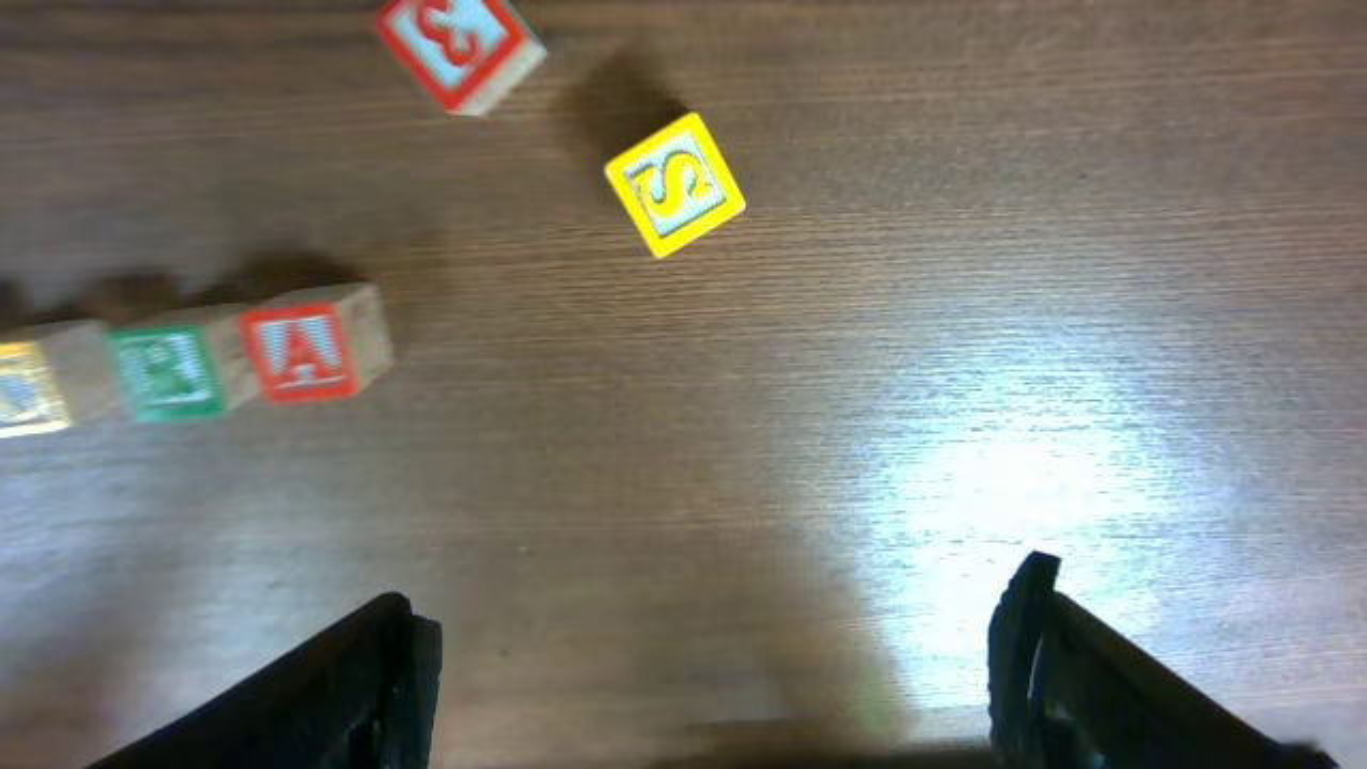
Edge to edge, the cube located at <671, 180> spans 3.0 cm.
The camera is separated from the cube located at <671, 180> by 19.5 cm.
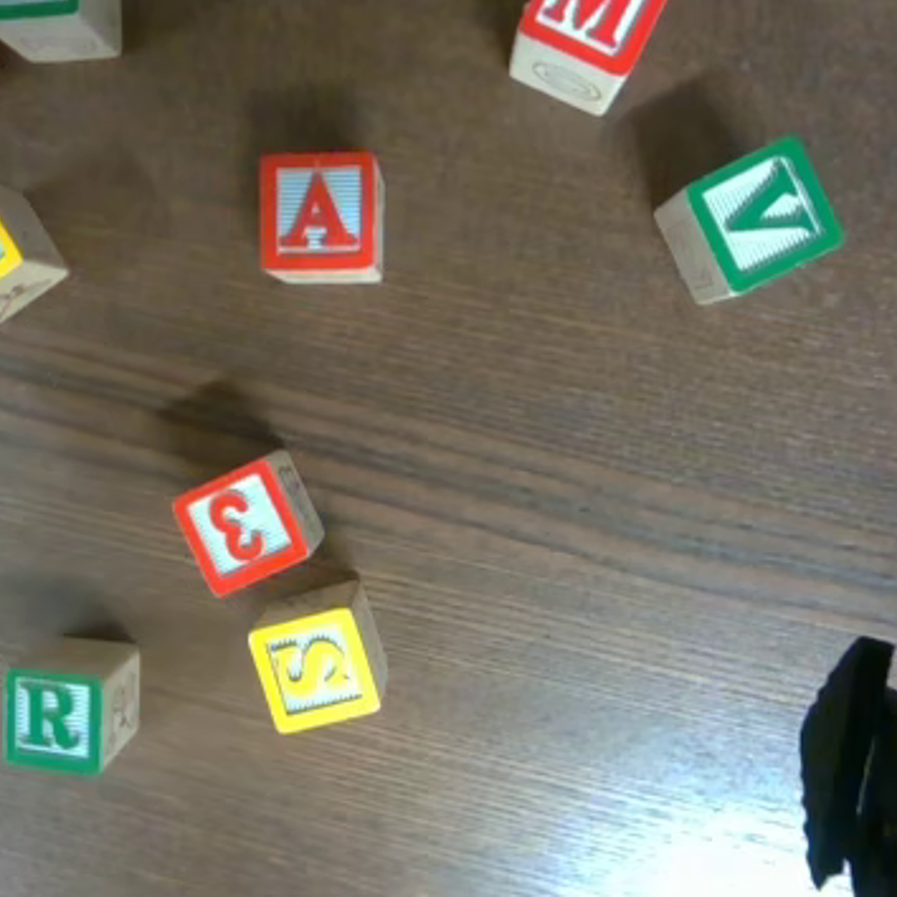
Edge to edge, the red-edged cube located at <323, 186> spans 3.2 cm.
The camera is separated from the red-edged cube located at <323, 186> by 21.4 cm.
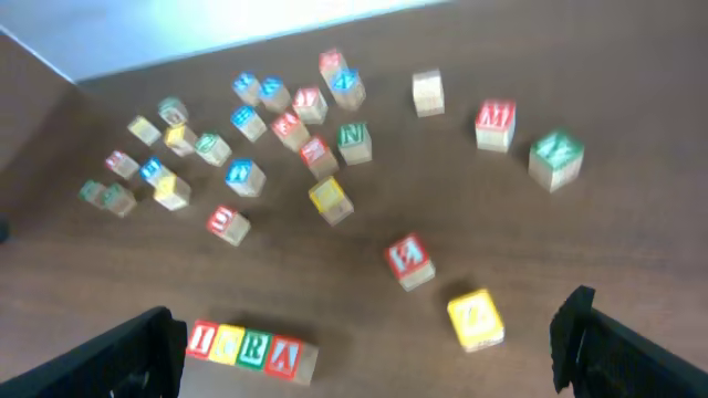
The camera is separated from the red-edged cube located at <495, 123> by 34.2 cm.
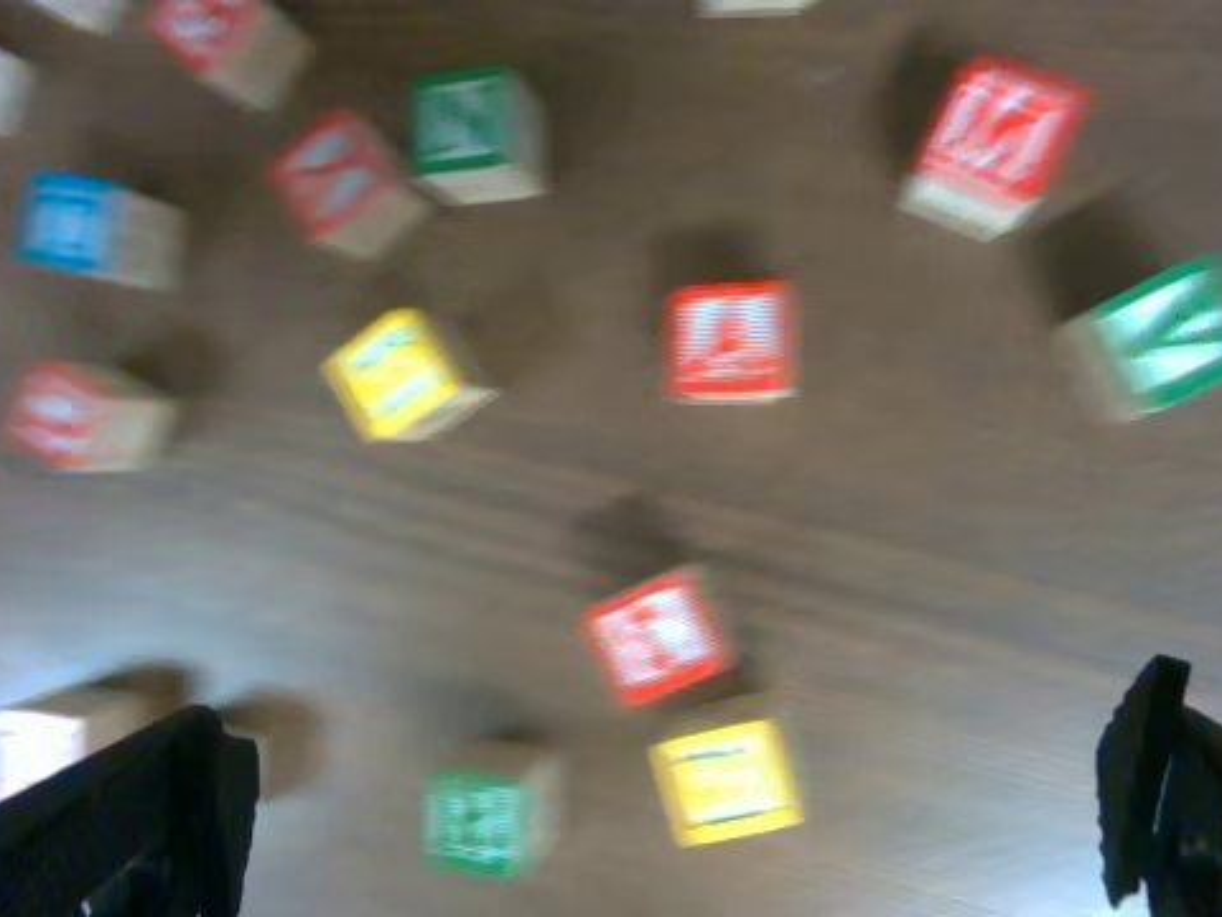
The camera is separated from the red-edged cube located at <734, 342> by 22.8 cm.
